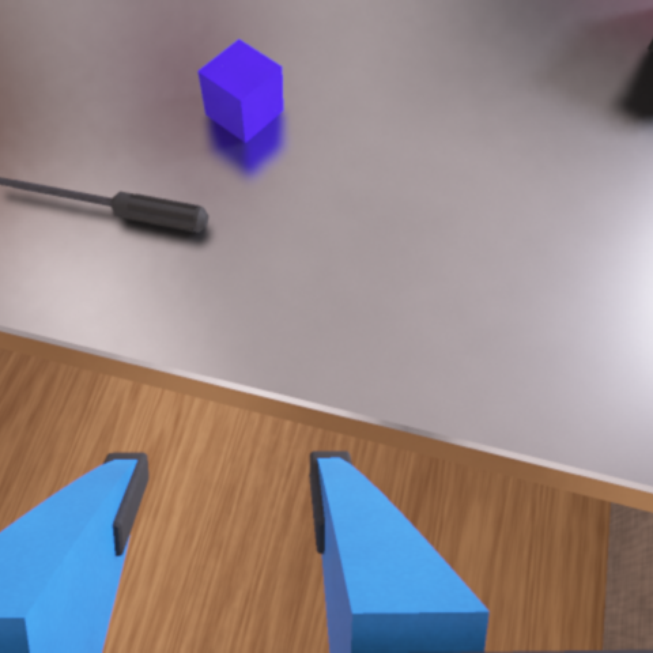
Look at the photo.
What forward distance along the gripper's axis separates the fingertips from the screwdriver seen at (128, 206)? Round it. around 20 centimeters
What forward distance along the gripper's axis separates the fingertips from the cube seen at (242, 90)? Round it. around 22 centimeters
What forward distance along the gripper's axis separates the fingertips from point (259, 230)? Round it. around 20 centimeters
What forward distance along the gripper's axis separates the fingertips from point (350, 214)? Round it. around 21 centimeters
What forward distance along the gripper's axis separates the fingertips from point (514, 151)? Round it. around 23 centimeters
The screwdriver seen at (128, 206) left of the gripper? yes
